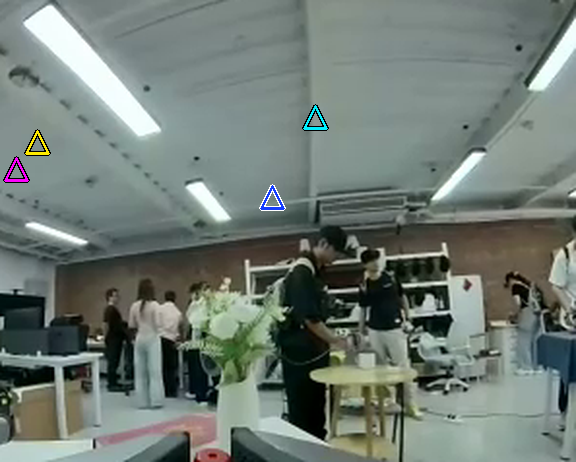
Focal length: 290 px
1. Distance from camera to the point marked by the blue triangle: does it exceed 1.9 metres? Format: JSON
{"value": true}
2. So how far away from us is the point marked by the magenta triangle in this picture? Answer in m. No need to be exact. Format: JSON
{"value_m": 2.5}
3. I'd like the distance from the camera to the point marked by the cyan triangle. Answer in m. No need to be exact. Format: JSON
{"value_m": 2.6}
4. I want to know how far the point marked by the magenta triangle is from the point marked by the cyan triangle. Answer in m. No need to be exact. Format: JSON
{"value_m": 3.3}
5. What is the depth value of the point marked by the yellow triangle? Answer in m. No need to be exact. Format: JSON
{"value_m": 2.2}
